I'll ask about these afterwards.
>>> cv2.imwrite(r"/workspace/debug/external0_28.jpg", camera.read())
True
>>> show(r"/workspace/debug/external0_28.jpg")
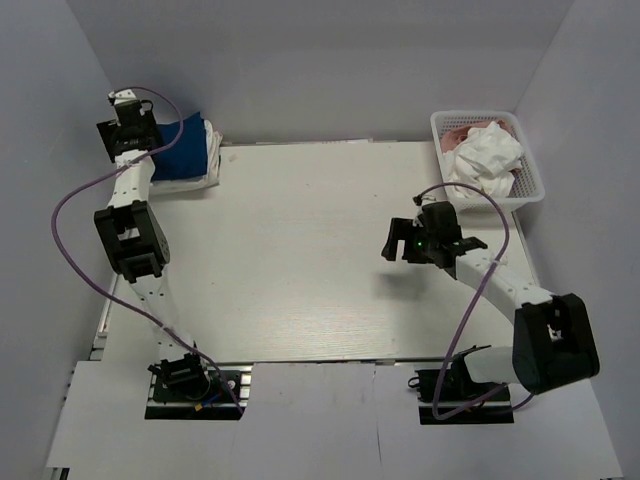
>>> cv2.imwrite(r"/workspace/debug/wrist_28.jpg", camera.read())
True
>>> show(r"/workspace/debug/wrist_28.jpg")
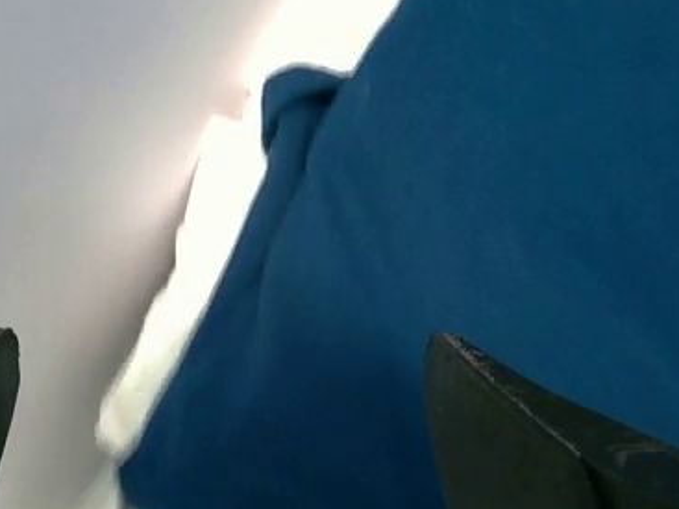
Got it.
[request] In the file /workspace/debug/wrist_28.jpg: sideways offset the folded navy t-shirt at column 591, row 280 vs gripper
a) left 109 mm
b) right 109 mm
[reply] b)
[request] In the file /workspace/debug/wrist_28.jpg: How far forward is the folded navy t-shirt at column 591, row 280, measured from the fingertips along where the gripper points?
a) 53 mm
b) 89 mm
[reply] a)
